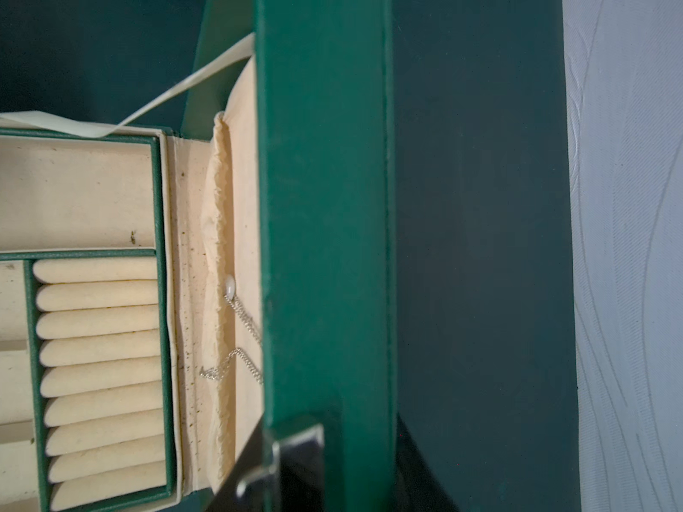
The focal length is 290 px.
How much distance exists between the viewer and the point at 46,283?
0.16 metres

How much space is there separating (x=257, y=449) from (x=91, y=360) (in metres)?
0.17

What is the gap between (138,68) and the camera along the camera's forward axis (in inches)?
8.27

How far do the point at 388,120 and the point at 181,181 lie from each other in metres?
0.17

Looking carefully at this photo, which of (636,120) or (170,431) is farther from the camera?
(636,120)

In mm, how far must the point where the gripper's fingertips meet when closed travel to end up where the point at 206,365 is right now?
131

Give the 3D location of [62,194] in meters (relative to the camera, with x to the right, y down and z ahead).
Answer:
(-0.168, -0.035, 0.161)

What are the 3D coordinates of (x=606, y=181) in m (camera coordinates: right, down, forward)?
(0.312, -0.083, 0.362)

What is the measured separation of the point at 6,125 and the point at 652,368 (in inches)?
23.46

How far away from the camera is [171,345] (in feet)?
0.59

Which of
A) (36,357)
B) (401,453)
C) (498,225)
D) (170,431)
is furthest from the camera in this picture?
(498,225)

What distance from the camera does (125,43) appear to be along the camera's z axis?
0.21 meters

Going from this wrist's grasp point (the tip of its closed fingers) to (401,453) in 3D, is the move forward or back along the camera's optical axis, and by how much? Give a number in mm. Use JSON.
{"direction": "back", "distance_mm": 26}

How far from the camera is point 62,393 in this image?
0.16 meters

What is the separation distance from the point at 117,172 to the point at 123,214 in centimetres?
2.5

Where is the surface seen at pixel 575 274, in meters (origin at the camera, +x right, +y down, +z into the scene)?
(0.305, 0.022, 0.400)

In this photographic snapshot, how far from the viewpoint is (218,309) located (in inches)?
7.20

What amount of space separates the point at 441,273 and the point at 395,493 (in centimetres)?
27.8

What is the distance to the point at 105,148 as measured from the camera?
0.16 metres

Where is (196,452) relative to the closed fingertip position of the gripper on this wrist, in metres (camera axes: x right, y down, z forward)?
(-0.095, 0.077, 0.098)

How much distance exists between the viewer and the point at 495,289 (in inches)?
13.82

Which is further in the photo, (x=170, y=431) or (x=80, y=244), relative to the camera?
(x=170, y=431)

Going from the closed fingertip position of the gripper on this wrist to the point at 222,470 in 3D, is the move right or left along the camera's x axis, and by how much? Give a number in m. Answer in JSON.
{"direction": "left", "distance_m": 0.076}

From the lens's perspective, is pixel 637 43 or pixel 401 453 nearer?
pixel 401 453

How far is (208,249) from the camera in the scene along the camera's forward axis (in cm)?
18.2

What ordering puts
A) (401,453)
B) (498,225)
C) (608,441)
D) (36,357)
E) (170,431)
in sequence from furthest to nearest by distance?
(608,441), (498,225), (170,431), (36,357), (401,453)

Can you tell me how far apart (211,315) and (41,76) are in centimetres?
20.2
